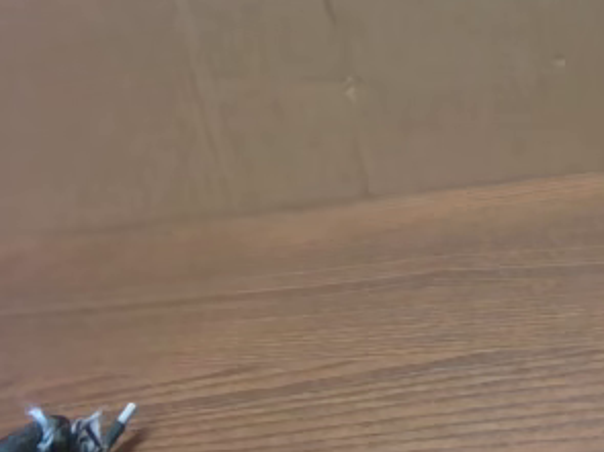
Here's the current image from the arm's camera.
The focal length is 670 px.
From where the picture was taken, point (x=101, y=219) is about 30 inches away.
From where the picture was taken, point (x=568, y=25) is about 21 inches away.
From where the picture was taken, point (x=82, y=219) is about 31 inches away.
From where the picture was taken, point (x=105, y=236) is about 30 inches away.
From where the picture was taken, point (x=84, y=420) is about 18 inches away.
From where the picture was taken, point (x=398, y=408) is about 15 inches away.
